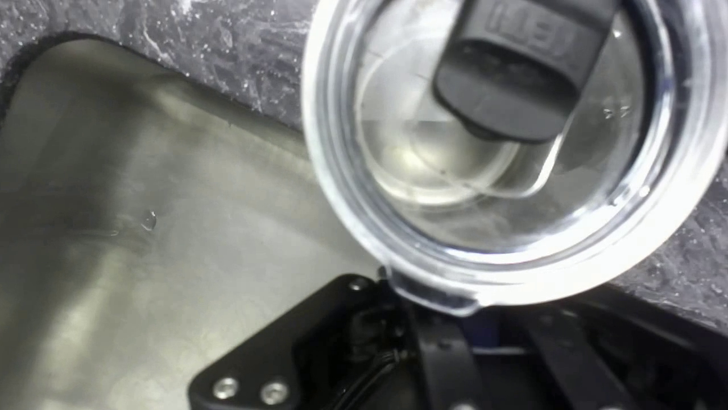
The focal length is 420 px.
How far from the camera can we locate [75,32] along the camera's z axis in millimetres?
204

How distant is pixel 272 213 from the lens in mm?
359

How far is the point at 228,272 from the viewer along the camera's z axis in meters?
0.366

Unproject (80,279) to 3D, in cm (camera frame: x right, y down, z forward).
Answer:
(-24.6, 6.3, 36.3)

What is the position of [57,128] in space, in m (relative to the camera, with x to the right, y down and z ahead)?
(-0.199, -0.051, 0.271)

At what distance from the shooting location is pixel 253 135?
13.79 inches

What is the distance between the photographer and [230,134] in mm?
350

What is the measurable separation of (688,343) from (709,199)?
0.154 metres

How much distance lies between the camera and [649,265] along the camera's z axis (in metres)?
0.214

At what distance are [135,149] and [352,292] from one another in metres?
0.308

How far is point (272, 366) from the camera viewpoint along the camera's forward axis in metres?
0.088

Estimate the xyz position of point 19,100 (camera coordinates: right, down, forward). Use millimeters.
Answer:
(-188, -58, 229)

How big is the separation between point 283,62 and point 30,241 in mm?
267

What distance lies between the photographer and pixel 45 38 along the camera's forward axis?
0.209 meters

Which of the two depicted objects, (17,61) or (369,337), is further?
(17,61)

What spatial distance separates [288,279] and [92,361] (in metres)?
0.190

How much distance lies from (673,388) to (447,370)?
0.201ft

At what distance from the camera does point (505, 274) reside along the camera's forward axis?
3.81 inches

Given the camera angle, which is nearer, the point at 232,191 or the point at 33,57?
the point at 33,57

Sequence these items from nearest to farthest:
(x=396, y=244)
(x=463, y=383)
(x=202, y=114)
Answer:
(x=463, y=383)
(x=396, y=244)
(x=202, y=114)

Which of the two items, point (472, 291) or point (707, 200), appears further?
point (707, 200)

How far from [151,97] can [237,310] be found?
19.2 cm

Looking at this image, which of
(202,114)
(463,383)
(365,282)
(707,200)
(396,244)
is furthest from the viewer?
(202,114)
